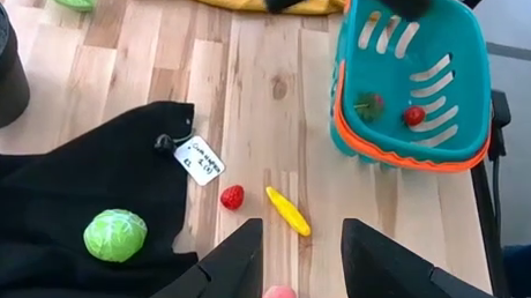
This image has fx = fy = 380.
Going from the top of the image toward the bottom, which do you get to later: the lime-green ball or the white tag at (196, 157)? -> the lime-green ball
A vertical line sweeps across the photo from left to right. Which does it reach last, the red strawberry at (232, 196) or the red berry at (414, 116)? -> the red berry
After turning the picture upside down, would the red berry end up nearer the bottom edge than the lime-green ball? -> yes
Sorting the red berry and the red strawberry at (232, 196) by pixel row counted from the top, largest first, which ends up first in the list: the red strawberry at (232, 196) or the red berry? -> the red strawberry
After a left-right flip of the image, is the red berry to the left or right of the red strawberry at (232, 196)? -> left
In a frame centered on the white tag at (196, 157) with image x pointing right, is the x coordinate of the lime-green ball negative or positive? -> negative
